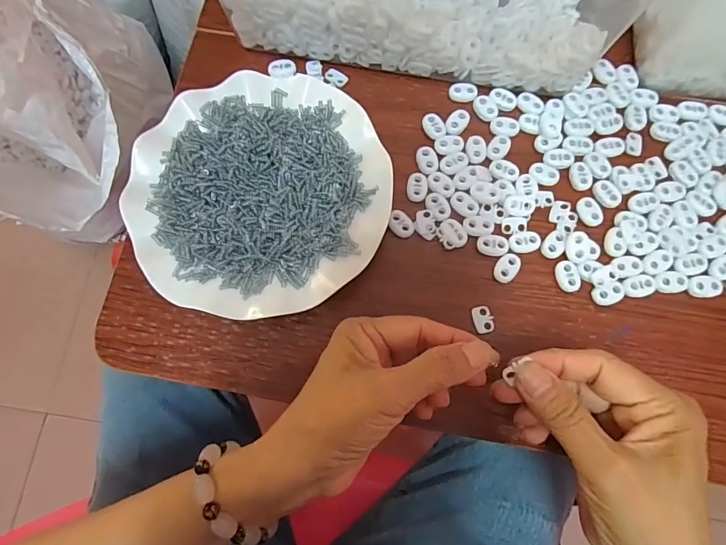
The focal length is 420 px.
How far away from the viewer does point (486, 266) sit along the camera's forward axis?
0.31 metres

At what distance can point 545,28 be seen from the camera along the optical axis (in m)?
0.34

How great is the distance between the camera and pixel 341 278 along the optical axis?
11.18 inches

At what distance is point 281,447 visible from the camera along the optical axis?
203 millimetres

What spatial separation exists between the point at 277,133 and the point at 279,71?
0.07 metres

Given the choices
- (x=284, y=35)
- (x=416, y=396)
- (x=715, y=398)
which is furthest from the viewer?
(x=284, y=35)

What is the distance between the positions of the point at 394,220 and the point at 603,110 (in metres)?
0.19

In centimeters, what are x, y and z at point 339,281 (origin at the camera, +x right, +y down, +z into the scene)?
(-1.7, 0.6, 28.3)

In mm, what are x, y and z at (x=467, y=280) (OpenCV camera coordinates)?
(75, 6, 306)

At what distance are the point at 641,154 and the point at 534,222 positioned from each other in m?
0.10

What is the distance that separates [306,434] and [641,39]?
1.296 ft

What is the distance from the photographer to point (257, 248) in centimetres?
29.2

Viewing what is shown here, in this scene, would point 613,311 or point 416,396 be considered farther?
point 613,311

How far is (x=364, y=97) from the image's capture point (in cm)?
35.4

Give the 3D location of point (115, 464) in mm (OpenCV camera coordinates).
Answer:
(-218, 169, 356)

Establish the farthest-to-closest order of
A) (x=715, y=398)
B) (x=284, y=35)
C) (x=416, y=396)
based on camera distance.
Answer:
(x=284, y=35), (x=715, y=398), (x=416, y=396)

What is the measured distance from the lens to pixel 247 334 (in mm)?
297

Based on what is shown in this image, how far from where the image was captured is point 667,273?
1.001ft

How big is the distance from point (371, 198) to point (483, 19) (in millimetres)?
176

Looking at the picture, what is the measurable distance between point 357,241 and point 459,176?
9.7cm

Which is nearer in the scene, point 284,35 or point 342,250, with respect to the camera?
point 342,250

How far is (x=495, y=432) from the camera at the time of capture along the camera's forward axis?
0.920ft

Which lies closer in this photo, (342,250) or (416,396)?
(416,396)
